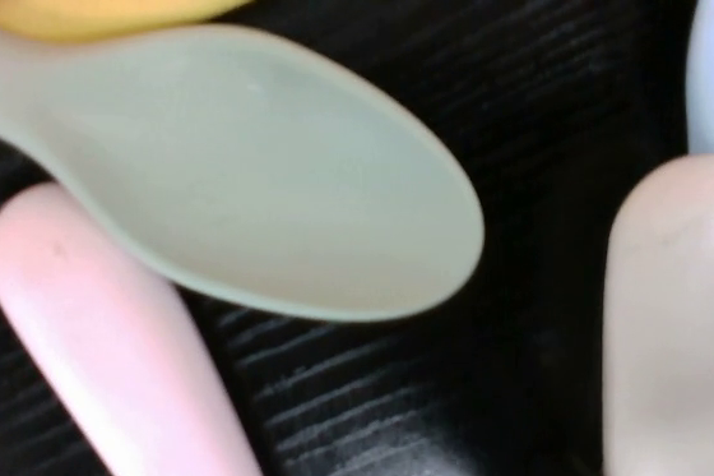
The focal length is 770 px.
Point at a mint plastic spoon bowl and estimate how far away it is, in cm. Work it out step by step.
Position in the image: (286, 192)
Edges: (171, 279), (239, 27)
Apparent size = √((239 - 171)² + (279 - 27)²) = 261 px
True size ≈ 3.3 cm
Distance = focal length × true size / apparent size = 770 × 3.3 / 261 = 9.7 cm
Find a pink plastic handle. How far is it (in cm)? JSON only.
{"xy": [133, 396], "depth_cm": 10.6}
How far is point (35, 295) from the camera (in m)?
0.101
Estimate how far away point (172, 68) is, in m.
0.094
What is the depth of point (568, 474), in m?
0.102
